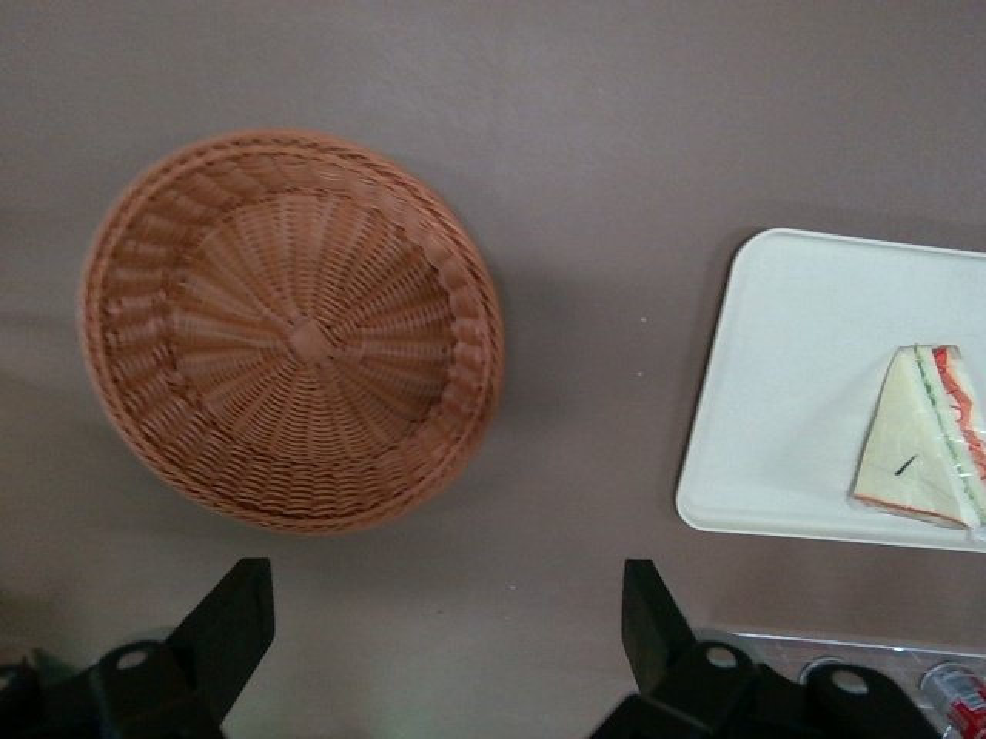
Q1. does the cream tray located at (786, 354) fall within 0.2 m of gripper tips
A1. No.

Q2. Which is closest to the pincers, the sandwich located at (926, 439) or the reddish-brown round basket located at (293, 331)?
A2. Among the sandwich located at (926, 439) and the reddish-brown round basket located at (293, 331), the end effector's fingertips are closer to the reddish-brown round basket.

